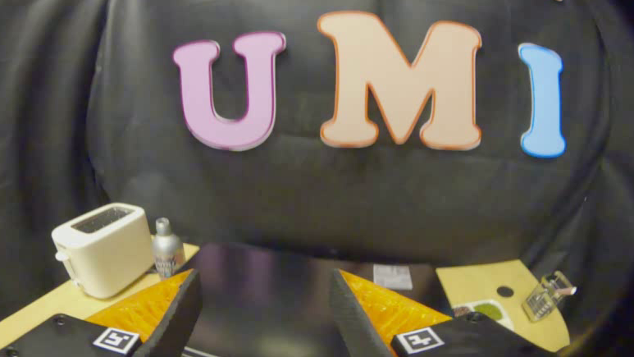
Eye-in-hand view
the point at (462, 310) camera range: 367mm.
shallower of the cream toaster at (103, 248) and the point at (294, 240): The cream toaster at (103, 248).
lens-to-point at (462, 261) distance: 618mm.
sensor-to-point at (481, 128) distance: 576mm.
camera-to-point at (331, 133) distance: 631mm.
dist the point at (462, 261) to the cream toaster at (103, 248): 809mm.
d(the point at (331, 133), the point at (462, 310)): 522mm.
the point at (307, 145) / the point at (481, 128) distance: 449mm.
